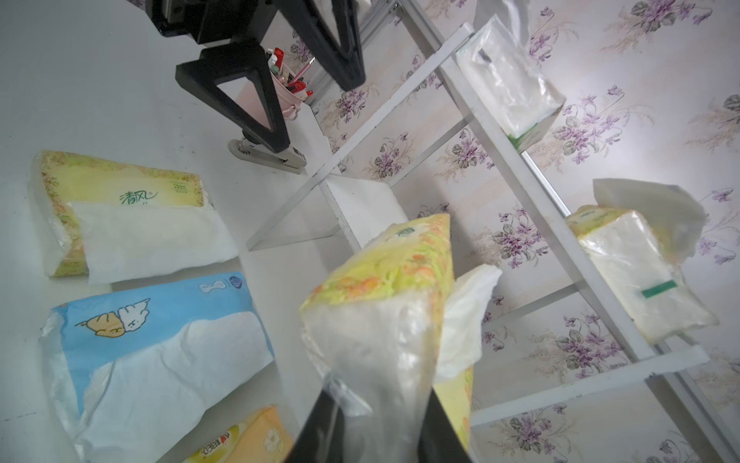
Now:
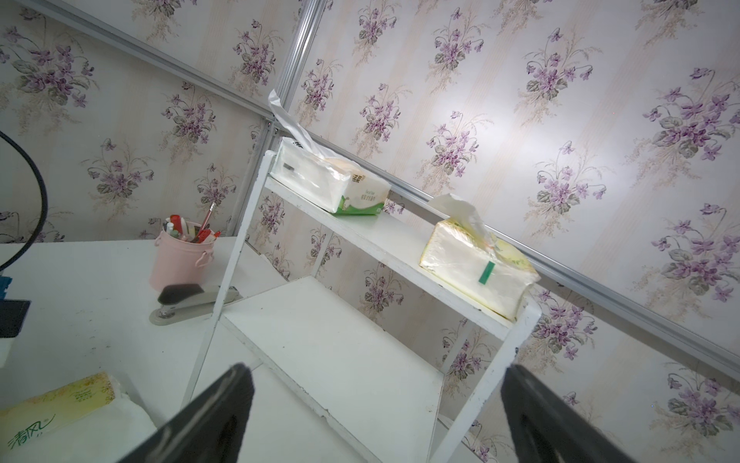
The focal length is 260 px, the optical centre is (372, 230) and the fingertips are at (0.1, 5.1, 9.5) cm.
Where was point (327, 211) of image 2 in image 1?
[504, 132]
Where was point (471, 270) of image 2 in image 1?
[636, 276]
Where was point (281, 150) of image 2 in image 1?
[485, 31]
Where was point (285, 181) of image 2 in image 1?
[470, 72]
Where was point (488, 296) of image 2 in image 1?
[637, 309]
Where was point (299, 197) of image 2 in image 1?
[479, 99]
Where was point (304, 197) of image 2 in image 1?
[485, 102]
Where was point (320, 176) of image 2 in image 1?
[522, 86]
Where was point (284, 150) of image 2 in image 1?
[489, 33]
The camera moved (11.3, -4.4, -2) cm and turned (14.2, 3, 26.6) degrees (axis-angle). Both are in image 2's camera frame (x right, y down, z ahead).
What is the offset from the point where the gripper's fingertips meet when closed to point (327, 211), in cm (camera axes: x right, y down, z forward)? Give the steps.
Match in image 1: (504, 132)
Lens distortion: small
Without the rotation = (504, 132) rotated by (-14.2, -3, -26.6) degrees = (440, 160)
Disparity in x = 440 - 327 = 113 px
Pixels from centre = 440 - 372 = 68 px
Depth = (focal length * move right - pixels from centre * move ahead) / disparity = (260 * 11.3 - 68 * (-2)) / 113 = (2938 - (-136)) / 113 = 3074 / 113 = 27.2 cm
Right of the camera ~ -4.7 cm
Down from the camera ~ -1.8 cm
Offset = (right, down, depth) - fingertips = (-4.7, -1.8, 27.2) - (0.1, 5.1, 9.5) = (-4.8, -6.9, 17.7) cm
Is that point where the fingertips would close? no
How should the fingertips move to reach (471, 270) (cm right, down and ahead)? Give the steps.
Match in image 1: (636, 276)
Lens distortion: small
Without the rotation = (636, 276) rotated by (-14.2, -3, -26.6) degrees = (621, 219)
Disparity in x = 621 - 471 = 150 px
Pixels from centre = 621 - 372 = 249 px
Depth = (focal length * move right - pixels from centre * move ahead) / disparity = (260 * 11.3 - 249 * (-2)) / 150 = (2938 - (-498)) / 150 = 3436 / 150 = 22.9 cm
Right of the camera ~ 8.7 cm
Down from the camera ~ 3.3 cm
Offset = (right, down, depth) - fingertips = (8.7, 3.3, 22.9) - (0.1, 5.1, 9.5) = (8.6, -1.8, 13.4) cm
Is that point where the fingertips would close? no
